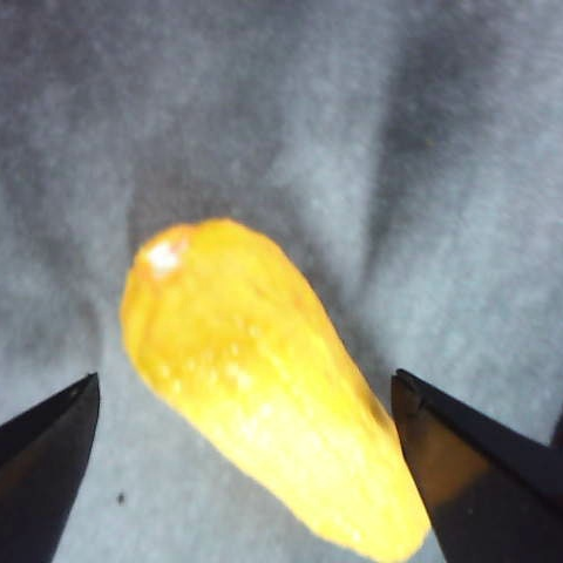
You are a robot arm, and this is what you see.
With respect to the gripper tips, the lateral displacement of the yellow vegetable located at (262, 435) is 3 mm right.
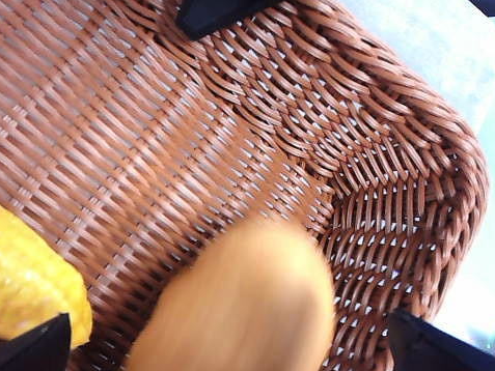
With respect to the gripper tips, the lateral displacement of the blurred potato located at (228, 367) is 1 mm left.
